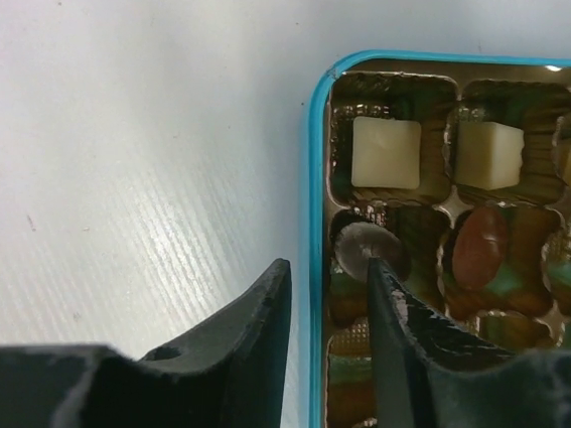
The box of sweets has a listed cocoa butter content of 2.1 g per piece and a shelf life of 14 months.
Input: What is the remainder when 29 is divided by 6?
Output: The remainder is 5.
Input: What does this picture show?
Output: A black two-fingered gripper is held above an open box of assorted sweets sitting on a pale surface.
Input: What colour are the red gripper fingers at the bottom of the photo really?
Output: Black
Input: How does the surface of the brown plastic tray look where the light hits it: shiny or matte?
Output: The tray's surface looks shiny, with bright glints along its edges.
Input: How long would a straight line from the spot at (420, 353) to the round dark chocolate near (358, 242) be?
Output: About 0.093 meters, straight-line.
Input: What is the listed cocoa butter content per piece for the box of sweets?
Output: 2.1 g per piece
